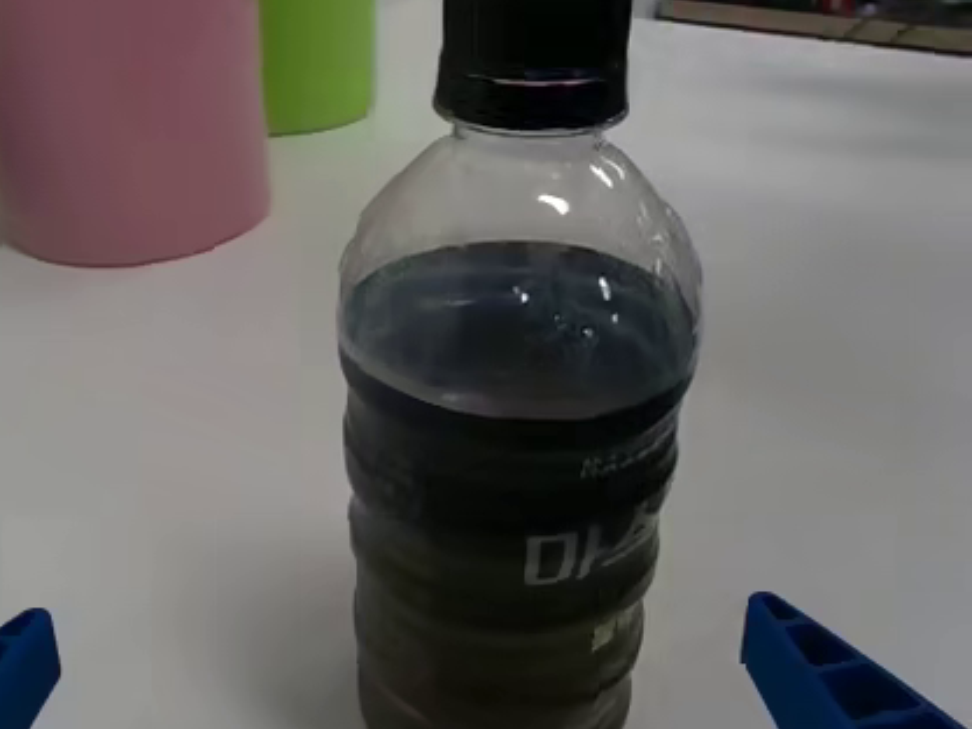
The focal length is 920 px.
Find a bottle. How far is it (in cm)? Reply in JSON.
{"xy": [518, 348], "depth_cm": 14.9}
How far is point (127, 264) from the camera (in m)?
0.464
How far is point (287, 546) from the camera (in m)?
0.290
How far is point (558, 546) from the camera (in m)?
0.167
